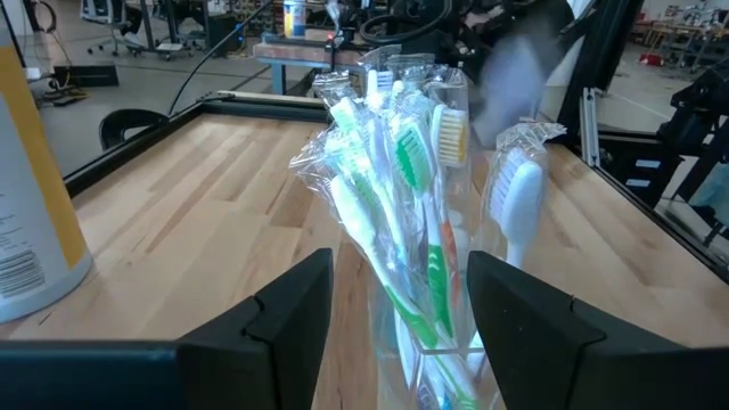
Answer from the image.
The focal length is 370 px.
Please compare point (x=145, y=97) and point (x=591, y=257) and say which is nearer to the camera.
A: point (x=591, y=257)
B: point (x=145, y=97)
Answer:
A
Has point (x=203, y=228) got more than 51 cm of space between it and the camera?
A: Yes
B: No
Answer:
B
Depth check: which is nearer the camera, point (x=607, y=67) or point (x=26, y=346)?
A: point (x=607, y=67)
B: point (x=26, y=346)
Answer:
B
